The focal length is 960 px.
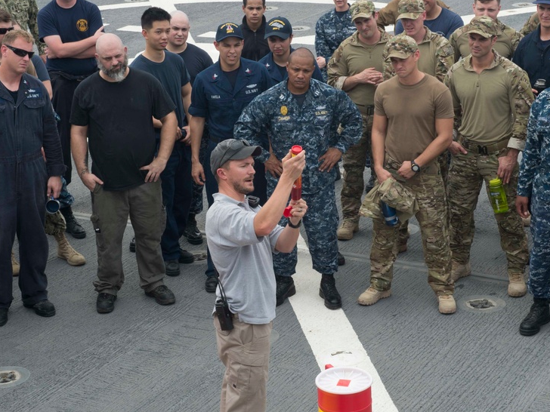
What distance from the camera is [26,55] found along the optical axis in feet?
24.0

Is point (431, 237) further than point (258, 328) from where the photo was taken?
Yes

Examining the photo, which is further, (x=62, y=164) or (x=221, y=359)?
(x=62, y=164)

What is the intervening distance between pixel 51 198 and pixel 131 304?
1099mm

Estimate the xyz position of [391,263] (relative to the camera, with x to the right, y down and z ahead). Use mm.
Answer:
(948, 470, 7792)

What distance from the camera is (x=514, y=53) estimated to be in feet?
27.4

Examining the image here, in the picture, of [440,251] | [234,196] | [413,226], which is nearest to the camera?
[234,196]

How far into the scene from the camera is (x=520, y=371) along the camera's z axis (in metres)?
6.55

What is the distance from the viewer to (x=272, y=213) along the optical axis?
489 centimetres

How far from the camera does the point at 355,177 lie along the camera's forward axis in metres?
8.87

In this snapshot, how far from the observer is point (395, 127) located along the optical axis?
7.57 m

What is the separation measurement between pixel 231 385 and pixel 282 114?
2791mm

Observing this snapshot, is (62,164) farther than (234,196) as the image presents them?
Yes

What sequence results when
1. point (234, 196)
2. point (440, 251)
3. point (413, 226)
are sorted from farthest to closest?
1. point (413, 226)
2. point (440, 251)
3. point (234, 196)

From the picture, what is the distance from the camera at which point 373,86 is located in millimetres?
8554

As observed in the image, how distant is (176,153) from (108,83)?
3.79 ft

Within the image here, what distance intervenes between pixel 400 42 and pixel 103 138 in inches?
96.6

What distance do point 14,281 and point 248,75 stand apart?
9.11ft

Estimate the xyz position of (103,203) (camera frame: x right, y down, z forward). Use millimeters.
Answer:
(-1406, -22, 7775)

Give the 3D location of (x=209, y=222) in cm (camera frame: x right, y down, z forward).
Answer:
(-35, 9, 517)

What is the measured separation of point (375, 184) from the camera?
789 centimetres

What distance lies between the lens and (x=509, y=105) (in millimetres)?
7589

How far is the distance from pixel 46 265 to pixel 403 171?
3319mm
